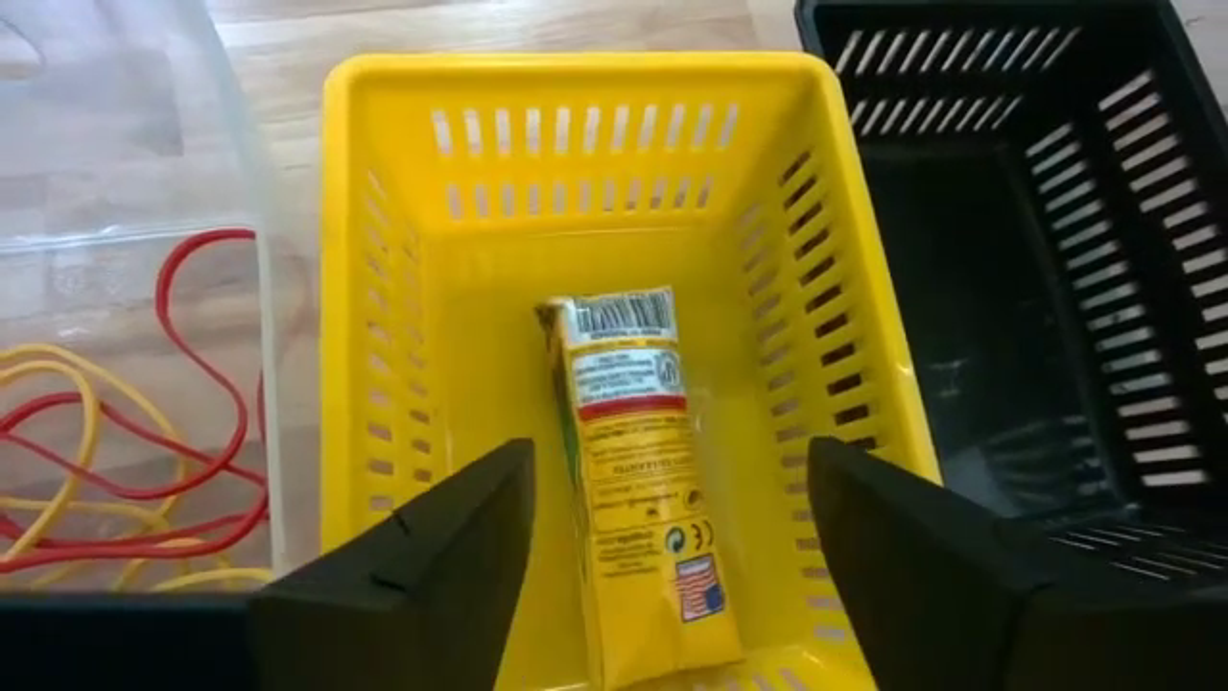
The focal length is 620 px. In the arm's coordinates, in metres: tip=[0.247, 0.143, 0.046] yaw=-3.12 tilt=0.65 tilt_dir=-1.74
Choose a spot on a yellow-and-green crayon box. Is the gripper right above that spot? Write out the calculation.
Yellow-and-green crayon box: pixel (630, 480)
Where the gripper would land: (638, 479)
Offset right in the image ≈ -0.002 m
Offset up in the image ≈ 0.000 m
Image right, in the arm's axes = (cos(yaw), sin(yaw)) = (cos(-3.12), sin(-3.12)) = (-1.000, -0.022)
Image up, in the arm's axes = (-sin(yaw), cos(yaw)) = (0.022, -1.000)
Move = offset right × image right + offset up × image up = -0.002 × (-1.000, -0.022) + 0.000 × (0.022, -1.000) = (0.002, 0.000) m
Goal = tip + move = (0.247, 0.143) + (0.002, 0.000) = (0.249, 0.143) m
Length of the move = √(0.002² + 0.000²) = 0.002 m
Lined up (within 0.02 m)? 0.002 < 0.02, so yes
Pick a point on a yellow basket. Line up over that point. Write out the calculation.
Yellow basket: pixel (576, 77)
Where the gripper would land: (638, 479)
Offset right in the image ≈ -0.018 m
Offset up in the image ≈ 0.081 m
Image right, in the arm's axes = (cos(yaw), sin(yaw)) = (cos(-3.12), sin(-3.12)) = (-1.000, -0.022)
Image up, in the arm's axes = (-sin(yaw), cos(yaw)) = (0.022, -1.000)
Move = offset right × image right + offset up × image up = -0.018 × (-1.000, -0.022) + 0.081 × (0.022, -1.000) = (0.020, -0.081) m
Goal = tip + move = (0.247, 0.143) + (0.020, -0.081) = (0.267, 0.062) m
Length of the move = √(0.020² + (-0.081)²) = 0.083 m
Lined up before moving (within 0.02 m)? 0.083 ≥ 0.02, so no
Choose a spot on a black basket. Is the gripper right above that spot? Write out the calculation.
Black basket: pixel (1039, 250)
Where the gripper would land: (638, 479)
Offset right in the image ≈ 0.137 m
Offset up in the image ≈ 0.076 m
Image right, in the arm's axes = (cos(yaw), sin(yaw)) = (cos(-3.12), sin(-3.12)) = (-1.000, -0.022)
Image up, in the arm's axes = (-sin(yaw), cos(yaw)) = (0.022, -1.000)
Move = offset right × image right + offset up × image up = 0.137 × (-1.000, -0.022) + 0.076 × (0.022, -1.000) = (-0.135, -0.079) m
Goal = tip + move = (0.247, 0.143) + (-0.135, -0.079) = (0.112, 0.064) m
Length of the move = √((-0.135)² + (-0.079)²) = 0.156 m
Lined up (within 0.02 m)? 0.156 ≥ 0.02, so no
